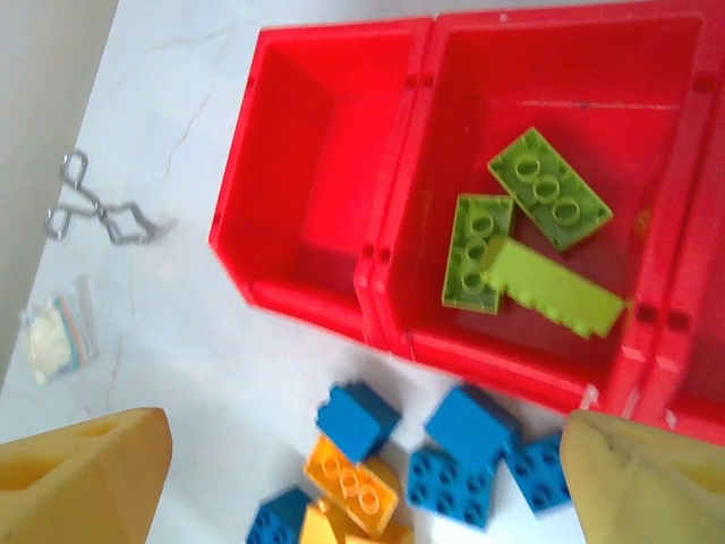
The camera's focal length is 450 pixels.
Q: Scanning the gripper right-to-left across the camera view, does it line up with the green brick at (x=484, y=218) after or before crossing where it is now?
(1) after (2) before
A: (2) before
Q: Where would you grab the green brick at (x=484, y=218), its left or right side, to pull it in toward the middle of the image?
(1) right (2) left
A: (2) left
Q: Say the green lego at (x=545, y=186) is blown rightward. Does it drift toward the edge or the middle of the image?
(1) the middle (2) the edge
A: (2) the edge
